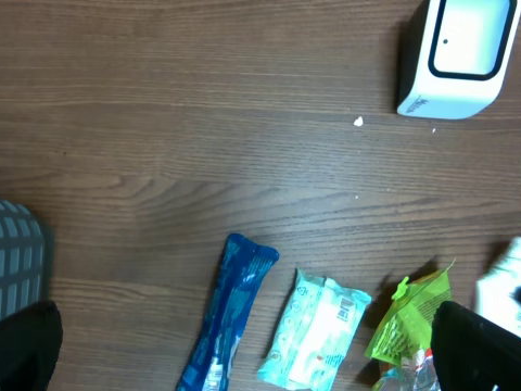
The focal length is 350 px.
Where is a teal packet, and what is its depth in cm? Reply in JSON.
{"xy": [325, 308], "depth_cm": 37.4}
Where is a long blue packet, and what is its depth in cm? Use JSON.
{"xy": [251, 259], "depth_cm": 37.7}
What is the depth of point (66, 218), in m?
0.417
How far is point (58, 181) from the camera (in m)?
0.420
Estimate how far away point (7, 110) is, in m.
0.427
